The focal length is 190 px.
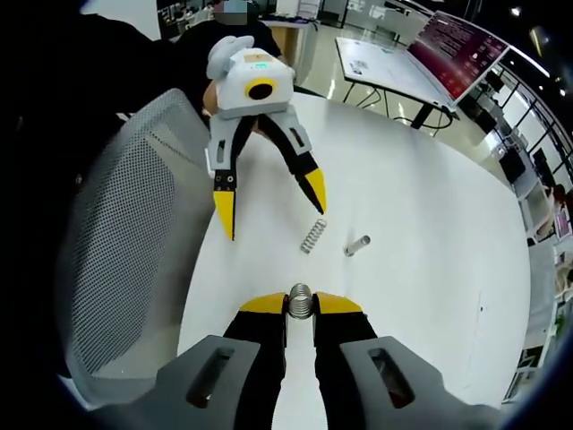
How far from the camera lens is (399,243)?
0.278m

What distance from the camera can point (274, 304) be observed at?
0.093 meters

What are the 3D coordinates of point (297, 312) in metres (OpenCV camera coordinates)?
(0.002, 0.062, 0.106)

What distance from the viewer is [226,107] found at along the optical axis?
0.151 meters

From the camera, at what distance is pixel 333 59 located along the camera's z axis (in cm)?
222.4

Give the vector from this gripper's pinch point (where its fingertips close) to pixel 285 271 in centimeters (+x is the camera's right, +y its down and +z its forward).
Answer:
(-1.6, 1.9, 11.9)

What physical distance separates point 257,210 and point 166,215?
13.8 centimetres

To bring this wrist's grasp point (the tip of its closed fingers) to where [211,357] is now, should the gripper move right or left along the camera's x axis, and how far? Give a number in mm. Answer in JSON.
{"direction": "left", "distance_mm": 32}

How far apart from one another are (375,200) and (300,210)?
0.445ft

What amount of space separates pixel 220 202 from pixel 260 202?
0.116m

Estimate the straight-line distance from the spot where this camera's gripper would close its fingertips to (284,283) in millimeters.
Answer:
118

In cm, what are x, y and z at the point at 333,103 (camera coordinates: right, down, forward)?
(10.3, -28.1, 43.1)

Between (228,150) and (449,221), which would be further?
(449,221)

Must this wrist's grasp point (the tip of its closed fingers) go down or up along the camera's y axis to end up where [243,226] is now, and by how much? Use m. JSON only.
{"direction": "up", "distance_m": 0.040}

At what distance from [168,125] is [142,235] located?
0.147 meters

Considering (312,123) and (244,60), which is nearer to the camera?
(244,60)

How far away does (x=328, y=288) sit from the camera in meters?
0.239

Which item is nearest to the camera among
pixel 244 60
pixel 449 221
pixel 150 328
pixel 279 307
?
pixel 279 307

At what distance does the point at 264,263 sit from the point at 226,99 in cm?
20.2

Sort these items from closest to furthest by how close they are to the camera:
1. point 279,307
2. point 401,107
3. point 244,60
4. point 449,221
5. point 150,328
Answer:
point 279,307 → point 244,60 → point 150,328 → point 449,221 → point 401,107

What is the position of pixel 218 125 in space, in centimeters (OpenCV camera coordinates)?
(-7.7, -8.7, 16.8)

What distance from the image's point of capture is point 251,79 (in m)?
0.124

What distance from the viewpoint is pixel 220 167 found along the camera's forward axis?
17.1cm

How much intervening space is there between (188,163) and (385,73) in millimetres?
409

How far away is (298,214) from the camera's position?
28.4 cm

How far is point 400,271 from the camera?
0.256 m

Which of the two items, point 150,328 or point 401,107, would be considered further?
point 401,107
